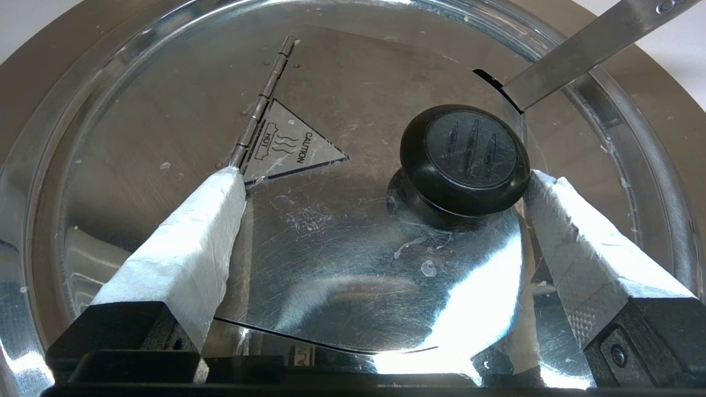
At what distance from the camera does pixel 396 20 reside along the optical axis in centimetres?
17.2

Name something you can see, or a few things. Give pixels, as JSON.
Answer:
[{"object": "black knob", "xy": [466, 157]}, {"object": "stainless lid", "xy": [341, 264]}, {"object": "thin hook-ended ladle handle", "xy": [579, 49]}]
